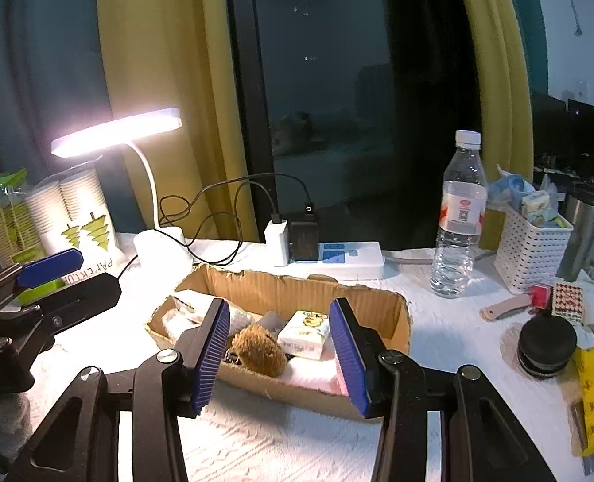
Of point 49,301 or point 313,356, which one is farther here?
point 313,356

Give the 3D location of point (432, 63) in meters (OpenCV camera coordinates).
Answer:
(0.454, -0.566, 0.668)

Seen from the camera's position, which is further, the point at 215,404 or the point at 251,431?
the point at 215,404

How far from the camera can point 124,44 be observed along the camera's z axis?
35.2cm

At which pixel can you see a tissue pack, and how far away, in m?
(305, 333), 0.266 m

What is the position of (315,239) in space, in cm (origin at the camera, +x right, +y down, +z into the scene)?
(2.6, -0.2, 39.7)

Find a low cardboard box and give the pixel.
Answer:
(296, 284)

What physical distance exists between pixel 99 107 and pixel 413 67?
89.1 centimetres

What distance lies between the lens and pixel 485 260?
403 mm

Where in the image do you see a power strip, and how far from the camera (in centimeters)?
[340, 257], 42.1 centimeters

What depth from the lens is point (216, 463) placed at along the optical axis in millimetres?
180

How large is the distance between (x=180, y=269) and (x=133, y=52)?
441 millimetres

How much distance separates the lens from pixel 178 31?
1.343ft

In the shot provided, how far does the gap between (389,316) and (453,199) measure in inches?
6.16

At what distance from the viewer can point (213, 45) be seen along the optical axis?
0.415 m

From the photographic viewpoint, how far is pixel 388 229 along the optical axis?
36.20 inches

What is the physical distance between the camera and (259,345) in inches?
8.77

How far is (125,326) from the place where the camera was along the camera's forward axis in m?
0.332

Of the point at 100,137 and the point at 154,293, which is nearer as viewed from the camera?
the point at 100,137

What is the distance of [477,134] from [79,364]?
1.927 ft

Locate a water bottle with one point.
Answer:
[460, 218]

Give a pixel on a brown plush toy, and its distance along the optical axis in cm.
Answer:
(261, 350), 22.1 cm
